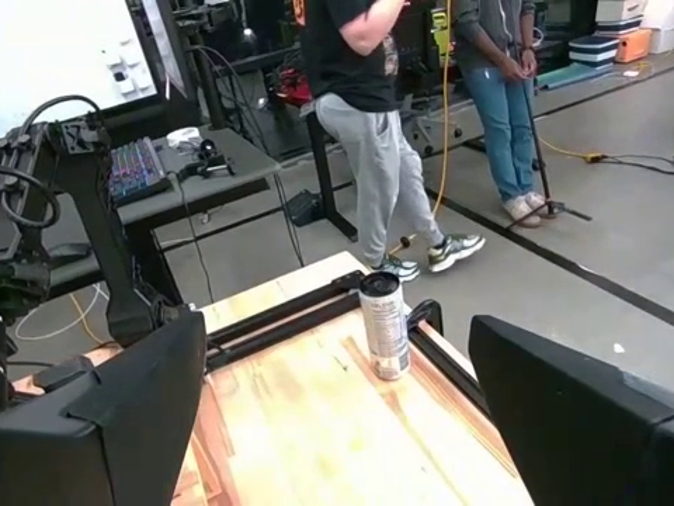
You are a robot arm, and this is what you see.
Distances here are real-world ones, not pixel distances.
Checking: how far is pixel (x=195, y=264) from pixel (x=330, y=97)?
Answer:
54.2 inches
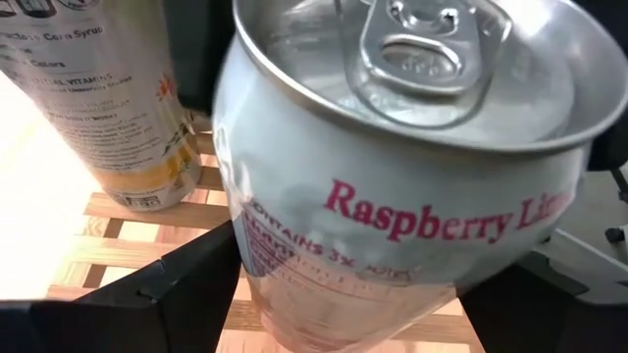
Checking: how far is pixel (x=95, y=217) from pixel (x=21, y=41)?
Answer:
4.4 inches
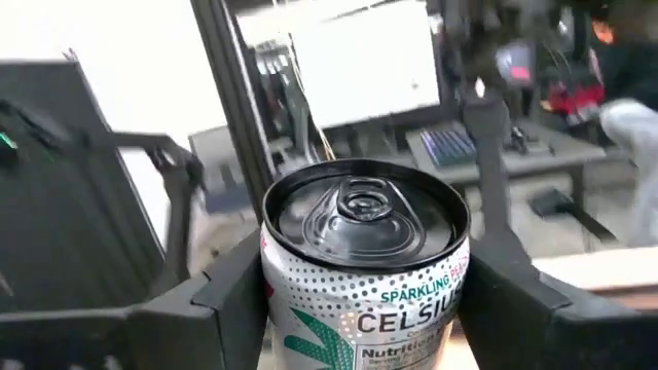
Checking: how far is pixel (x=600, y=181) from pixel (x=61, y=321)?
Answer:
137.8 inches
